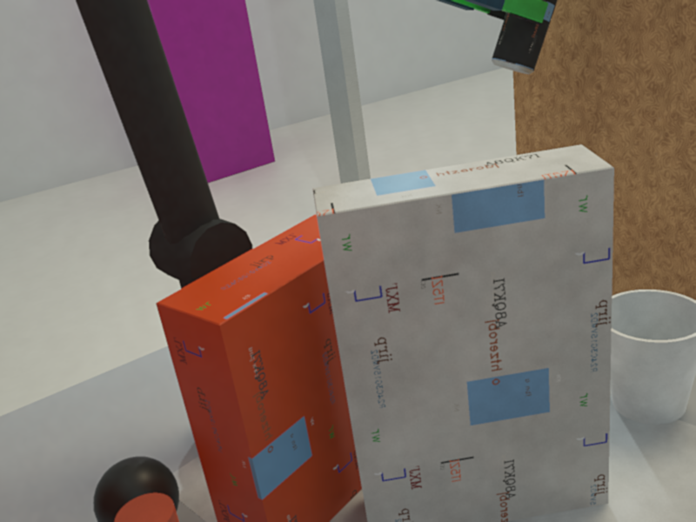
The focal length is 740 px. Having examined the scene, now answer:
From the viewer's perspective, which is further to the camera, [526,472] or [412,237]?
[526,472]

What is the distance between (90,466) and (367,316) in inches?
14.55

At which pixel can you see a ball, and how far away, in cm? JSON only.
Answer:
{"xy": [132, 485], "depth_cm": 56.9}

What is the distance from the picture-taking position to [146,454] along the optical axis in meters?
0.700

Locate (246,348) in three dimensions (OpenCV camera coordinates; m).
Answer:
(-0.066, 0.057, 0.482)

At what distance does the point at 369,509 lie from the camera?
546mm

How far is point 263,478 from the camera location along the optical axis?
517 millimetres

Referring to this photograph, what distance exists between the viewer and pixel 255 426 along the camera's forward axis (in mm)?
502

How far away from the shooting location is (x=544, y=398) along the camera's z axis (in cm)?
51.9

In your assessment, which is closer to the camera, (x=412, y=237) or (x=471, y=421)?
(x=412, y=237)

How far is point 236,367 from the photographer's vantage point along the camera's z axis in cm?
47.8

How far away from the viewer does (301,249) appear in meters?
0.548

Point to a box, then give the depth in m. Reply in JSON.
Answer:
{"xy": [476, 334], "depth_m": 0.492}

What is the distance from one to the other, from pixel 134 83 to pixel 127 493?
1.015ft

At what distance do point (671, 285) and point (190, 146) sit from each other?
68.9 centimetres

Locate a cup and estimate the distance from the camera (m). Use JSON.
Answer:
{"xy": [652, 365], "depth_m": 0.605}

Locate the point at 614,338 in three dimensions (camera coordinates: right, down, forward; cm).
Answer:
(22.2, 6.5, 61.5)

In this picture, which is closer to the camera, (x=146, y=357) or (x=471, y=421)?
(x=471, y=421)

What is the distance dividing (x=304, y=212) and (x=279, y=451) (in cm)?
246.6

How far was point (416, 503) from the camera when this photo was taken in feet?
1.797
